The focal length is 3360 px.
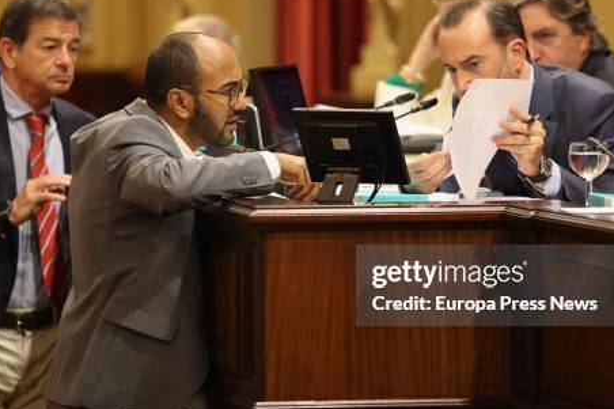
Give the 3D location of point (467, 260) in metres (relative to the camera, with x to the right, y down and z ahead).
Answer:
(0.33, 0.11, 6.92)

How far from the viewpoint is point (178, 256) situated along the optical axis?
7.19 meters

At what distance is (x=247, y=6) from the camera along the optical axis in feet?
63.5

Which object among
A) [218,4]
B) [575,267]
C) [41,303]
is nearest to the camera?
[575,267]

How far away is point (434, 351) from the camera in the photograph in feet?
22.9

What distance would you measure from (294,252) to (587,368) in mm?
643

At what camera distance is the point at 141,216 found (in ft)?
23.5

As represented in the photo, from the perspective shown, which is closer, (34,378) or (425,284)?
(425,284)

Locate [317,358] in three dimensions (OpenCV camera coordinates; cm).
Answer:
(2, 31, 689)

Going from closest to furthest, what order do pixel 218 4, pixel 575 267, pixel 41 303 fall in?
pixel 575 267 < pixel 41 303 < pixel 218 4

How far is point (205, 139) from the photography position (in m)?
7.40

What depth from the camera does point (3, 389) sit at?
8371mm

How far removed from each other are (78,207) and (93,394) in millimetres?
473

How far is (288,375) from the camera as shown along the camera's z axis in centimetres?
689

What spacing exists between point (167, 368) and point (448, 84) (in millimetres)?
3427

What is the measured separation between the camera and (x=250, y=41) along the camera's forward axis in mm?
19339

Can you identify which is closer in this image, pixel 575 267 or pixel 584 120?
pixel 575 267

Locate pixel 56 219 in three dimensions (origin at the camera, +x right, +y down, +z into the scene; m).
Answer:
(-0.63, 0.04, 8.42)

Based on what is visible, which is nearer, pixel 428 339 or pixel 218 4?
pixel 428 339

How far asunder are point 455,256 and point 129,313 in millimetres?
721

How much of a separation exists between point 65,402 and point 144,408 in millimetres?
217

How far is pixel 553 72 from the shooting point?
8606mm

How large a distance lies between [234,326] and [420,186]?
1.07 metres
